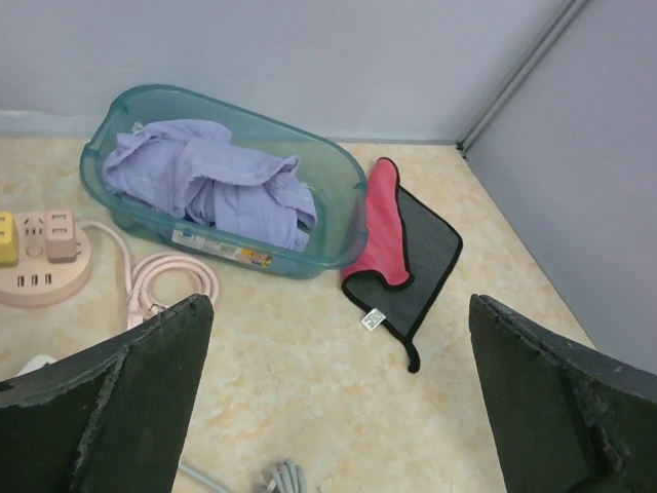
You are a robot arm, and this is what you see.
The yellow plug is located 0.43 m from the end effector's fingertips.
The forward distance from the fingertips along the tool axis to the socket at column 31, row 285 is 0.18 m.
In this image, the socket at column 31, row 285 sits on the gripper's left.
